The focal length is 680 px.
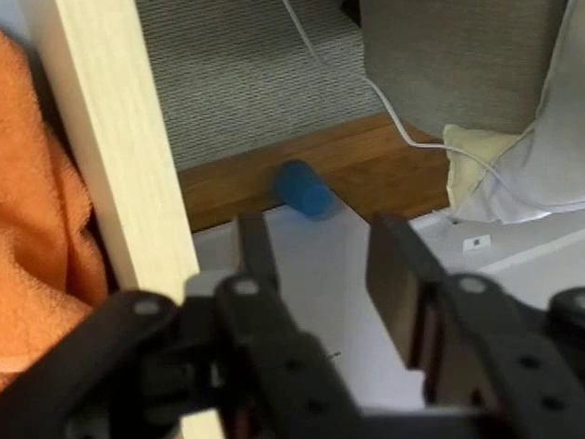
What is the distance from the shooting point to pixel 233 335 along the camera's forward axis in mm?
111

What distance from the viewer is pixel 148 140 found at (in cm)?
21.8

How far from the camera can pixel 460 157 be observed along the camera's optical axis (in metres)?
0.692

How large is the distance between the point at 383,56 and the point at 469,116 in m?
0.151

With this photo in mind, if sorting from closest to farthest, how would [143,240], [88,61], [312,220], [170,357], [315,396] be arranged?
[315,396] → [170,357] → [88,61] → [143,240] → [312,220]

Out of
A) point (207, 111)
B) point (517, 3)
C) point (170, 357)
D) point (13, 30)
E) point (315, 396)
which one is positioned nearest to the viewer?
point (315, 396)

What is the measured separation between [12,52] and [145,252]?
0.485 ft

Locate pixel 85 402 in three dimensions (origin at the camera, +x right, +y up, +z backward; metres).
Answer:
(-0.029, -0.026, -0.094)

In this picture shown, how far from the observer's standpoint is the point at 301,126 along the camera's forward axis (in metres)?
1.044

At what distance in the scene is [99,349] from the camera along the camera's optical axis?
0.105 m

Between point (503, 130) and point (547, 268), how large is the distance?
554 mm

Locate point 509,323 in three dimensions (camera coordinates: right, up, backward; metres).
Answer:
(0.036, -0.017, -0.122)

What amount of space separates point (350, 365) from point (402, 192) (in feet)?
1.367

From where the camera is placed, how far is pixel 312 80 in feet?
3.332

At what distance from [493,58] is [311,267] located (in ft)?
1.384

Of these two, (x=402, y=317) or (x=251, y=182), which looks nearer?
(x=402, y=317)

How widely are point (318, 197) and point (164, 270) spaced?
0.776 meters

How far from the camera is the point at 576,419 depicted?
0.302ft

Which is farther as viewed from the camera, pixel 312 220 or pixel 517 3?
pixel 312 220

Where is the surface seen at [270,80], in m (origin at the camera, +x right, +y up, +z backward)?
(-0.033, 0.202, -0.984)

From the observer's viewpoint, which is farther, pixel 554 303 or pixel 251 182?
pixel 251 182

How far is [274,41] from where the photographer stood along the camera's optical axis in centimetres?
96.0

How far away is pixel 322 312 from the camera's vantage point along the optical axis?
36.42 inches
